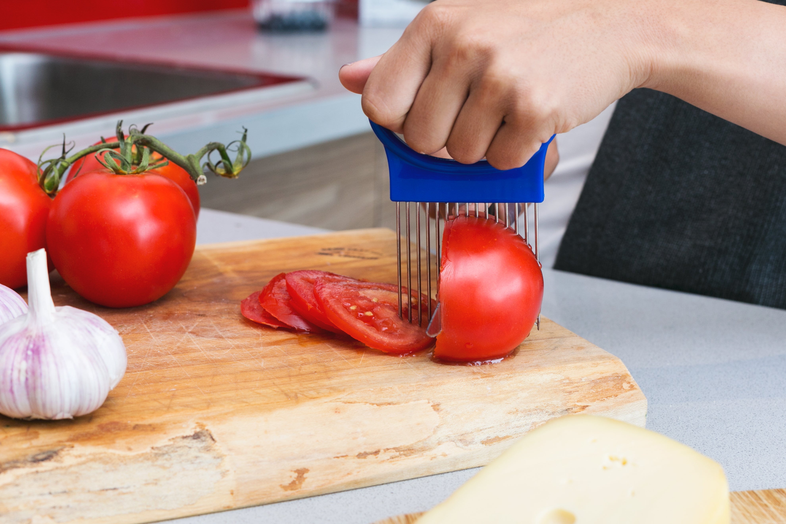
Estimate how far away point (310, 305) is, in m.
0.874
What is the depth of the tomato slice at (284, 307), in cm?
88.2
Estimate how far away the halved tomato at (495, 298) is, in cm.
84.2
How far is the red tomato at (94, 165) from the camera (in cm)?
95.5
